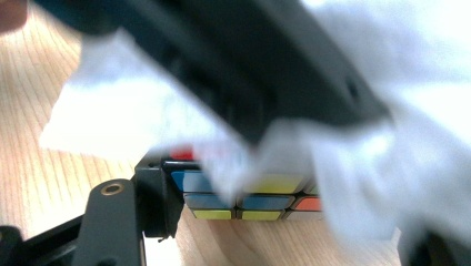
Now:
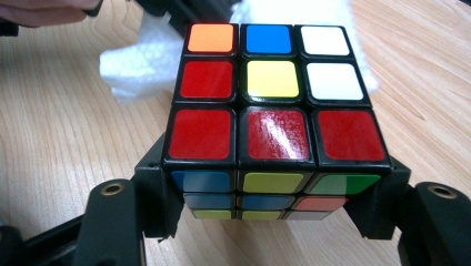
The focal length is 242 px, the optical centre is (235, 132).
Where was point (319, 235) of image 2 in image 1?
[330, 251]
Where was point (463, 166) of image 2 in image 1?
out of view
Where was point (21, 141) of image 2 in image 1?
out of view
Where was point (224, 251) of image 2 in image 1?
out of view
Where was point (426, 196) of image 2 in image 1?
on the gripper
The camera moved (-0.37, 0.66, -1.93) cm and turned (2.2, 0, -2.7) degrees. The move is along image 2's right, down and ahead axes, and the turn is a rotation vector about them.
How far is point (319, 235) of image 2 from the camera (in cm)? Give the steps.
Same point in image 1: (330, 251)
Lens distortion: small
With the camera's turn undone = (330, 251) rotated by (-2.2, 0, 2.7) degrees = (326, 267)
Disparity in y = 267 - 235 = 32 px
Pixels from centre = 267 - 132 = 135 px
Depth = (focal length * move down - pixels from centre * move ahead) / disparity = (242 * 0.66 - 135 * (-1.93)) / 32 = (159.72 - (-260.55)) / 32 = 420.27 / 32 = 13.1 cm
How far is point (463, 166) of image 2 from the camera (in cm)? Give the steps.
Same point in image 1: out of view, so can't triangulate
Estimated depth ≈ 15.7 cm
